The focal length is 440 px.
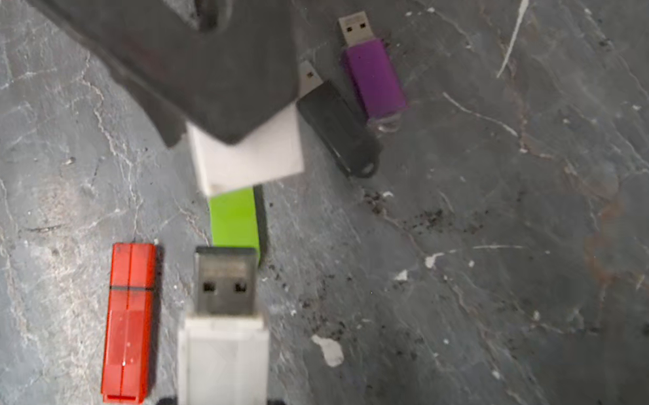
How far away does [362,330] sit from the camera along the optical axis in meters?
0.181

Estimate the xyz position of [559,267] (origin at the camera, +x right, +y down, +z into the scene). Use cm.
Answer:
(8.6, 2.2, 19.6)

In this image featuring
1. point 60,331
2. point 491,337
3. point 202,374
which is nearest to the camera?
point 202,374

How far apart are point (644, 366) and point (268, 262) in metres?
0.140

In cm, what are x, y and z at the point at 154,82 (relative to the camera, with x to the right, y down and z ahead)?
(-2.5, -1.6, 6.0)

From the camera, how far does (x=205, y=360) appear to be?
8.6cm

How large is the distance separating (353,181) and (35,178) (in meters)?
0.137

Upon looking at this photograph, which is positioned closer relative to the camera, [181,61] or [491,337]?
[181,61]

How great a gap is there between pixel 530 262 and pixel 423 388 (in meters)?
0.062

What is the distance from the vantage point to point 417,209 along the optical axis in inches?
7.57

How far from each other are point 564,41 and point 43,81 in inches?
9.14

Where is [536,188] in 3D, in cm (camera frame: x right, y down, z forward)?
(8.1, -0.7, 20.1)

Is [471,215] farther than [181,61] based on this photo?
Yes

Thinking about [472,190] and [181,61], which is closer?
[181,61]

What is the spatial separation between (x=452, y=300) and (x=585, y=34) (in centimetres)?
12.4

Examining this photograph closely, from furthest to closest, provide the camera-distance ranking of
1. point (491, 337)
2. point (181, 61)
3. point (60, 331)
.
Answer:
point (491, 337), point (60, 331), point (181, 61)

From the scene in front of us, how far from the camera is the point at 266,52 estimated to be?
0.066 meters

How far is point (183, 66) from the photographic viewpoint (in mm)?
61

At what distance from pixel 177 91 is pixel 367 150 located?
13.0 centimetres

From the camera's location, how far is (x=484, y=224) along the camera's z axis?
0.641 feet

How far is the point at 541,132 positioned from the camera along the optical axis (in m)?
0.206

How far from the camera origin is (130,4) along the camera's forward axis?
5.5 cm

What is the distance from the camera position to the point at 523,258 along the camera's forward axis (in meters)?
0.195
